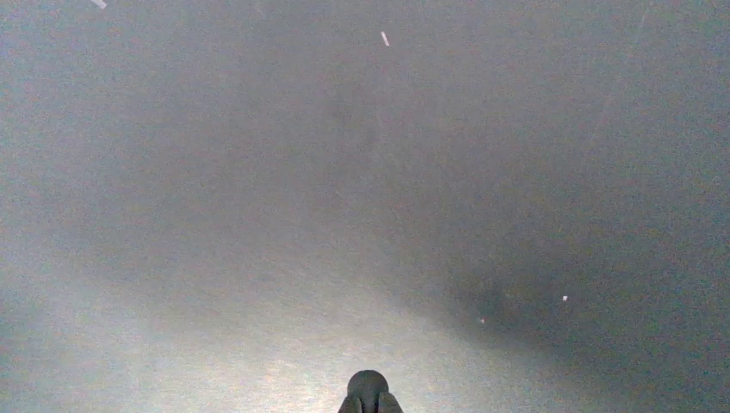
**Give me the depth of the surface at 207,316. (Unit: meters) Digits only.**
0.213

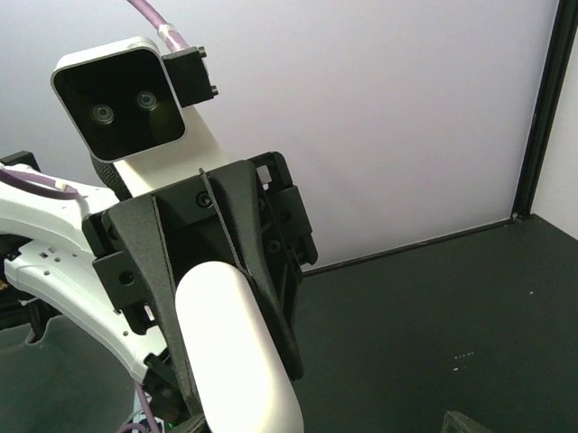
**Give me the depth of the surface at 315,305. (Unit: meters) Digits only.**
0.675

